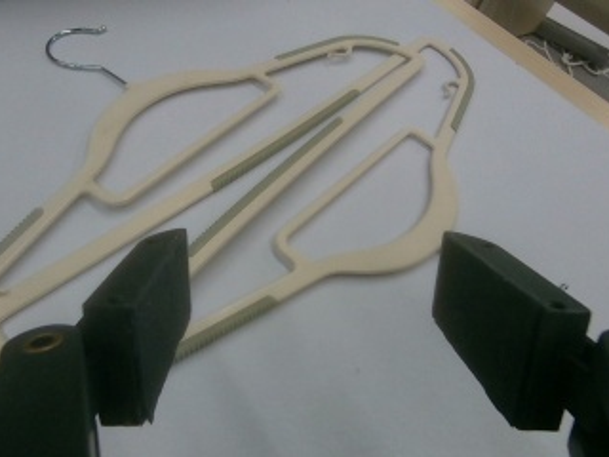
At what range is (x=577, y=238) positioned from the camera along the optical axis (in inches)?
11.02

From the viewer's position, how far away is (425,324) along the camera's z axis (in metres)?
0.217

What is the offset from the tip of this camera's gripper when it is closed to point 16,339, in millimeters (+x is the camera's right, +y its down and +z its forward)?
(-47, 9, -50)

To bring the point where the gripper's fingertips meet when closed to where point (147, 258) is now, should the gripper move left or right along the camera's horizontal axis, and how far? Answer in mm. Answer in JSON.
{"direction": "left", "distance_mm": 33}

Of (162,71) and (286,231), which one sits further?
(162,71)

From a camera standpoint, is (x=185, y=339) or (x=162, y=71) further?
(x=162, y=71)

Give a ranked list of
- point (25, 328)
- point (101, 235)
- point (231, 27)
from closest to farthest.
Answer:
1. point (25, 328)
2. point (101, 235)
3. point (231, 27)

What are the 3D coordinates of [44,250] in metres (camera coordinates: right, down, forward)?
(-0.127, 0.011, 0.192)

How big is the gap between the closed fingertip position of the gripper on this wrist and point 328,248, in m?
0.119

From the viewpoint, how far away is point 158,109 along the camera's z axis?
0.868 ft

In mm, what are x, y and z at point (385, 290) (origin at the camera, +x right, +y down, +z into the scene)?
(42, 33, 223)

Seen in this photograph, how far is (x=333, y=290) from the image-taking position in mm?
216

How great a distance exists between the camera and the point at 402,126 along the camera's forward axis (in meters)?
0.310

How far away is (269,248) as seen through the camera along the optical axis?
222mm

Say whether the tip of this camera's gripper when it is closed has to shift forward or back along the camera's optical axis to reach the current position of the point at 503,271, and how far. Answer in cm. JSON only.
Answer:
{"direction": "back", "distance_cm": 3.3}

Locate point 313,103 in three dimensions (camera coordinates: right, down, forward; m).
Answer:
(0.006, -0.091, 0.303)

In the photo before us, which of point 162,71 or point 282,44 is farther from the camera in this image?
point 282,44

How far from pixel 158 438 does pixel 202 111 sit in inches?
7.79

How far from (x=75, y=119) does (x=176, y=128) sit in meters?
0.061

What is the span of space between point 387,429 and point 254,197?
0.449 ft

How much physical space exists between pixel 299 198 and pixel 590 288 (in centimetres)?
18.1

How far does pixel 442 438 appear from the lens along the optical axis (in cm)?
18.5

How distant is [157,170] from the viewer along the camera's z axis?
23.3cm

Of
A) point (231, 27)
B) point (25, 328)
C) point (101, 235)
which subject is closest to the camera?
point (25, 328)

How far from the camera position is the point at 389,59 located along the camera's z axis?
358 millimetres

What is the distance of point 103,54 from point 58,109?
0.064 m

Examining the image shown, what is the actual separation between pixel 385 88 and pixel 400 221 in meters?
0.132
